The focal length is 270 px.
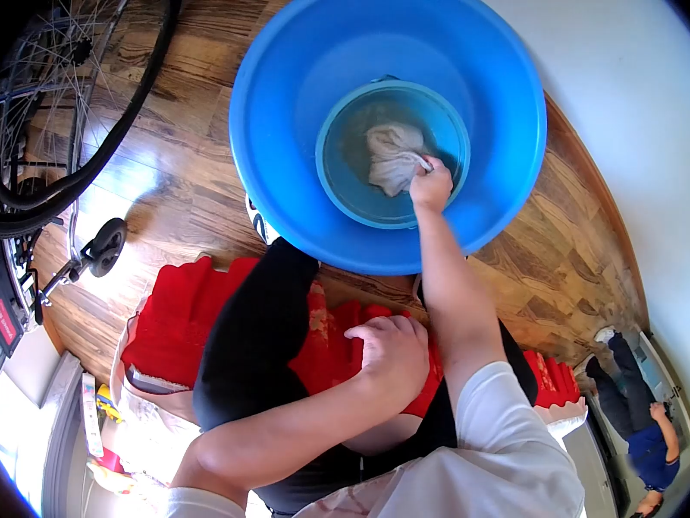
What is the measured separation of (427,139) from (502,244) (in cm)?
44.1

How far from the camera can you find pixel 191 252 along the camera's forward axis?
2.235 ft

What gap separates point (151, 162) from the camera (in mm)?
517

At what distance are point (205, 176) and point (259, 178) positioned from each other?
0.26 m

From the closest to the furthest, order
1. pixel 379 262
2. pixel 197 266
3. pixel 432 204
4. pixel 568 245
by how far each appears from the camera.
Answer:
pixel 432 204 < pixel 379 262 < pixel 197 266 < pixel 568 245

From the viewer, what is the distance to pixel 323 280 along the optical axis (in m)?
0.77

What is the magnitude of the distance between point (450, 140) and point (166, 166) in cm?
67.1

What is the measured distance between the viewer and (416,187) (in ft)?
1.46

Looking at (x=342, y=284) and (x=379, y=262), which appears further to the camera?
(x=342, y=284)

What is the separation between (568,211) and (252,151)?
96.9 cm

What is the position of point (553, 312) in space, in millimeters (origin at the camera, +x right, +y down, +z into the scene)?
(1003, 256, 964)

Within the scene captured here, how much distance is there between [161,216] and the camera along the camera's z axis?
2.022ft

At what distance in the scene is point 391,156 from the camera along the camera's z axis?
0.53 m

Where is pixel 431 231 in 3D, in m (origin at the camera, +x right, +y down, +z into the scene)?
(0.138, -0.044, 0.405)

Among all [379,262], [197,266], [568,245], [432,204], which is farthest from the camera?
[568,245]

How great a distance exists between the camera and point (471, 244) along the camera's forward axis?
1.689 feet

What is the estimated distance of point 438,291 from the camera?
34.2cm

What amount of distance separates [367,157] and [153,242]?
67.5 cm

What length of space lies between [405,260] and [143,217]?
2.425ft

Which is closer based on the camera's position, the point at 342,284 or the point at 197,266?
the point at 197,266

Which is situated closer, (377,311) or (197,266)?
(197,266)

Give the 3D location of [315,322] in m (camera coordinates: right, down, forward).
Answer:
(-0.074, 0.156, 0.644)

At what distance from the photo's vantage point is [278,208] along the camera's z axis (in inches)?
18.03
